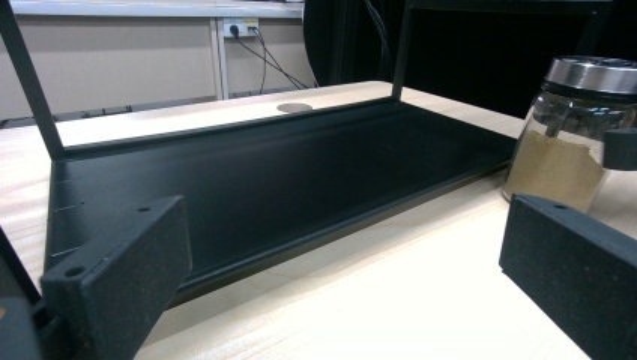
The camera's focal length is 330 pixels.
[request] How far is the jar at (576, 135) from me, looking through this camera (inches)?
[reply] 6.1 in.
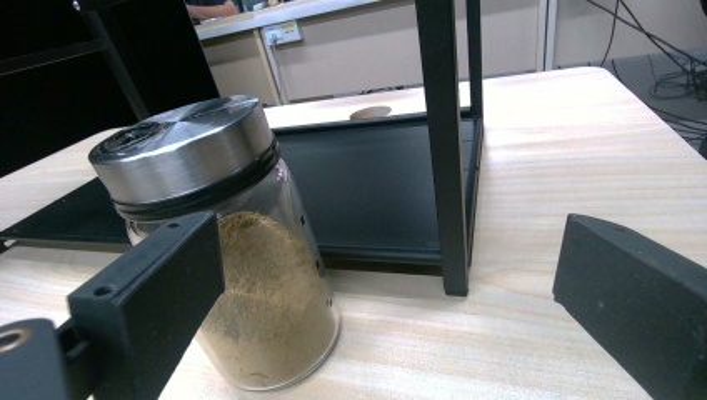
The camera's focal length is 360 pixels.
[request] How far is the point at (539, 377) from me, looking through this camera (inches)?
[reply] 4.0 in.
